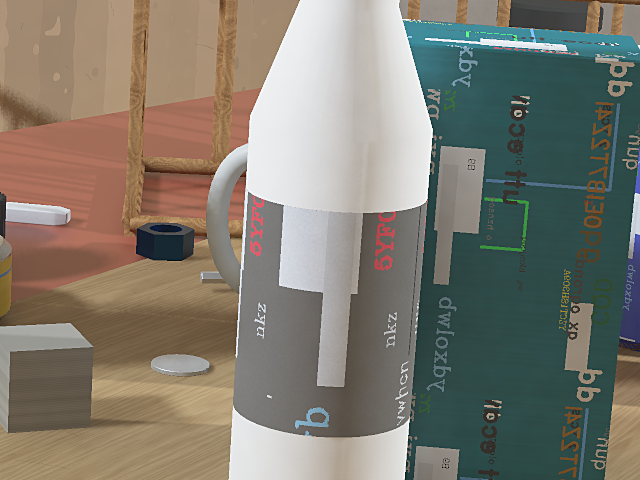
Input: Estimate depth: the spot at pixel column 420, row 49. (Unit: inches)
Output: 26.7 inches
Input: The cube seen at column 44, row 378 to the coin seen at column 180, row 365, how far in inches?
Output: 3.9 inches
Input: Which is closer to the camera if you compare the nut seen at column 165, row 241 and the spot at pixel column 15, row 466?
Output: The spot at pixel column 15, row 466
Input: As seen in the photo, which lies farther from the camera: the spot at pixel column 325, row 266 or the cube seen at column 44, row 378?
Output: The cube seen at column 44, row 378
Input: distance from the spot at pixel column 147, row 110 to the nut seen at column 165, row 241 in inches?
Output: 16.6 inches
